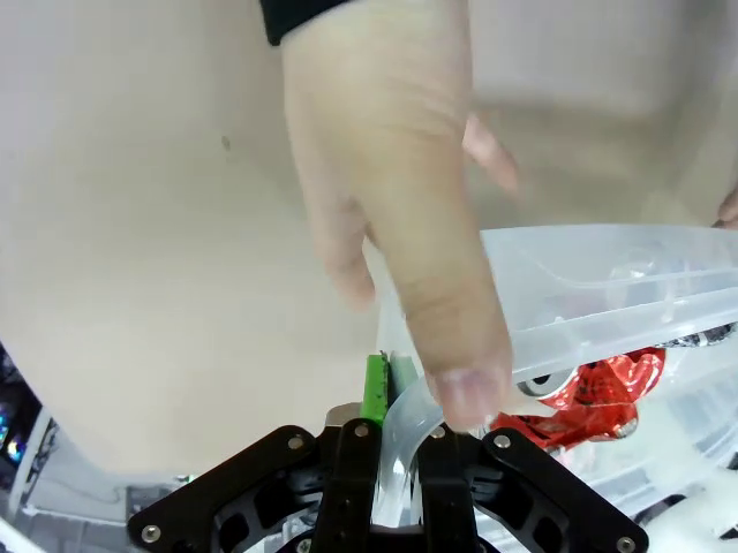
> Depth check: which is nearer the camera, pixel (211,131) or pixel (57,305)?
pixel (211,131)
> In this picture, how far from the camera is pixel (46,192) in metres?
roughly 0.262 m
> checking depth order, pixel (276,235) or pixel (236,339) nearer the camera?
pixel (276,235)
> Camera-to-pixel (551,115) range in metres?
roughly 0.282 m
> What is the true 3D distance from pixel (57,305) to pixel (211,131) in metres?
roughly 0.237 m
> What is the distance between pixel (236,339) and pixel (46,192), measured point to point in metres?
roughly 0.216 m
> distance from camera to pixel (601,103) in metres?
roughly 0.278 m
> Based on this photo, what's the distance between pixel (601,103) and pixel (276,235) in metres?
roughly 0.282 m
